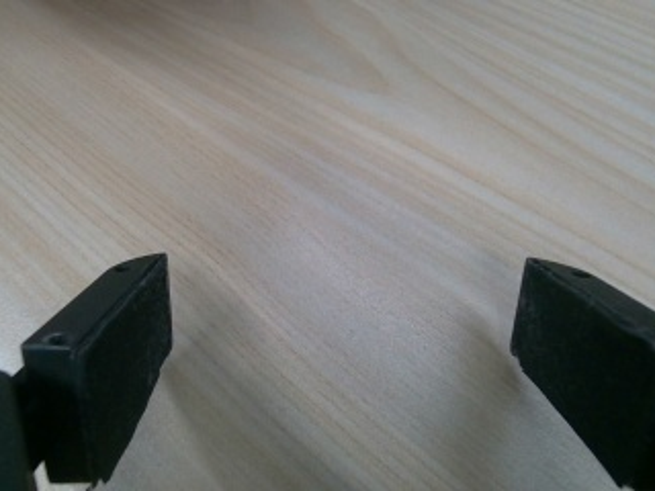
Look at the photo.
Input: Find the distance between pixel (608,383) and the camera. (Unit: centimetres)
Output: around 7 cm
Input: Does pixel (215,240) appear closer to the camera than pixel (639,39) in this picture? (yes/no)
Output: yes
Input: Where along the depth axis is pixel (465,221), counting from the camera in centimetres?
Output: around 13 cm
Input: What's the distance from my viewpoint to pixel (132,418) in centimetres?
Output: around 7 cm
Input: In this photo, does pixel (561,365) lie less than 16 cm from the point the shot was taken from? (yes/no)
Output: yes
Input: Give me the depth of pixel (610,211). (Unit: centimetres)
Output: around 13 cm
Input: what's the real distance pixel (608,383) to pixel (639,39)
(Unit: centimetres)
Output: around 15 cm
